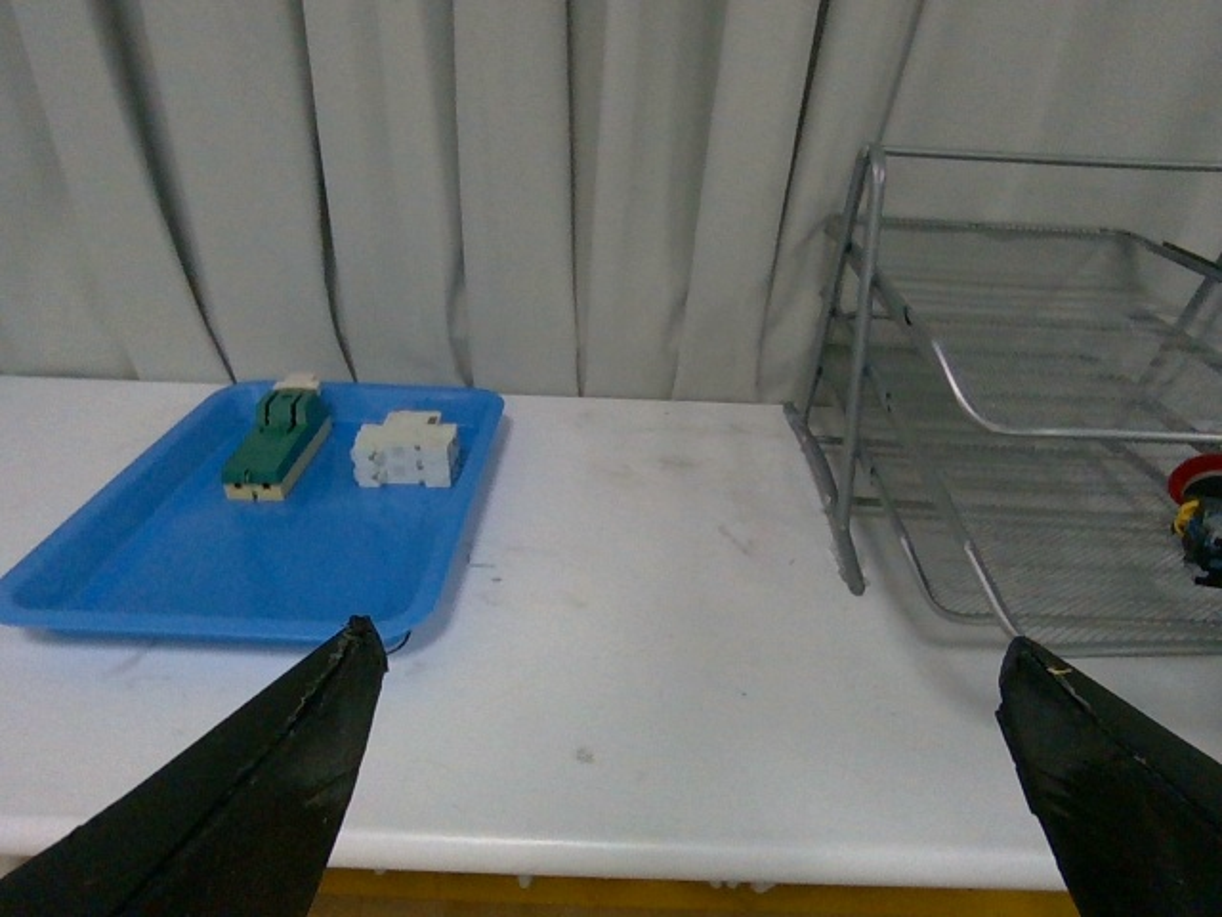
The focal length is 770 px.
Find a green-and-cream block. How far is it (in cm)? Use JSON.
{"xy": [277, 440], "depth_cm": 60.5}
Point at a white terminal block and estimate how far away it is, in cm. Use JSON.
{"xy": [405, 453], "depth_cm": 59.5}
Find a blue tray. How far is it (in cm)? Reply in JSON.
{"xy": [174, 554], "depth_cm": 52.8}
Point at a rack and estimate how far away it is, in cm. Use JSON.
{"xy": [854, 383], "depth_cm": 52.5}
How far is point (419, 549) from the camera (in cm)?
53.7
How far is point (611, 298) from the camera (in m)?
0.69
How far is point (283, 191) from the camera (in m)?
0.64
